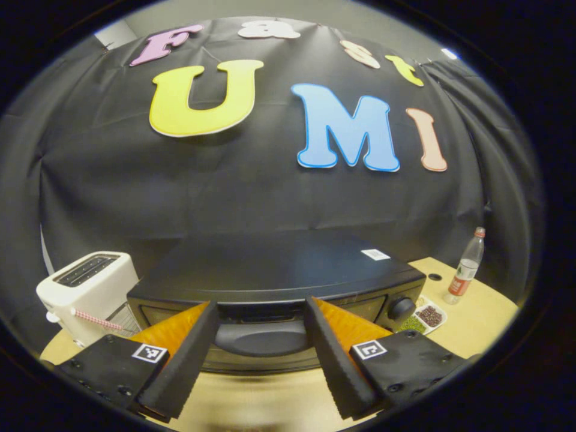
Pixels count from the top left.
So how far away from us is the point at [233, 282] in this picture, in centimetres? 18.1 centimetres
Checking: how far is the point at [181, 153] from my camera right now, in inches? 15.7 inches
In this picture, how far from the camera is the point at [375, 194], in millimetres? 544 millimetres
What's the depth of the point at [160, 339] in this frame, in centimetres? 6.6 centimetres
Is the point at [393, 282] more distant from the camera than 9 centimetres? Yes
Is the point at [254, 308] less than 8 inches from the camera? Yes
